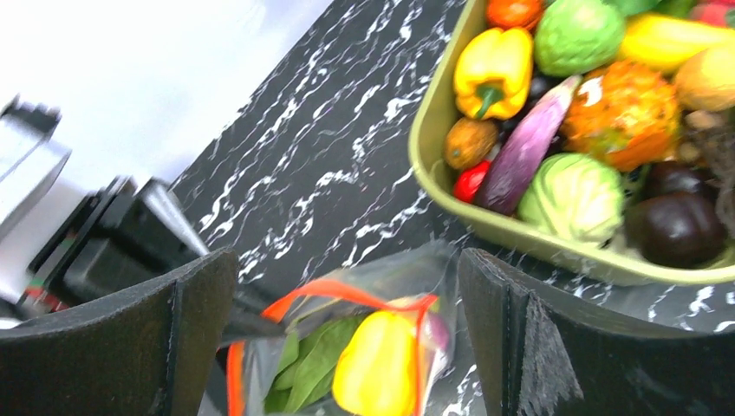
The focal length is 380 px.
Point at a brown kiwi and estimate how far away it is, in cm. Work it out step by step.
Position in the image: (471, 140)
Edges: (450, 166), (485, 120)
Span in the image = sqrt((485 - 450)^2 + (166 - 120)^2) = 58 px
Physical span: about 5.8 cm
Distance = focal length * physical span / span in the image = 380 * 5.8 / 58 = 38.0 cm
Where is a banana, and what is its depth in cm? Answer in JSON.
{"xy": [665, 39], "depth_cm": 35.5}
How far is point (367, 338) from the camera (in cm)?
31.8
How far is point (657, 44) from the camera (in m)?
0.36
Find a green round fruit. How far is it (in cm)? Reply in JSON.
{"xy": [580, 32], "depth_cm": 32.3}
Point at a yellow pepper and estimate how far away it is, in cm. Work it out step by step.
Position in the image: (493, 69)
Edges: (493, 29), (493, 116)
Span in the image = 116 - 29 = 87 px
Physical span: about 8.5 cm
Distance = focal length * physical span / span in the image = 380 * 8.5 / 87 = 37.1 cm
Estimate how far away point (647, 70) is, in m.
0.35
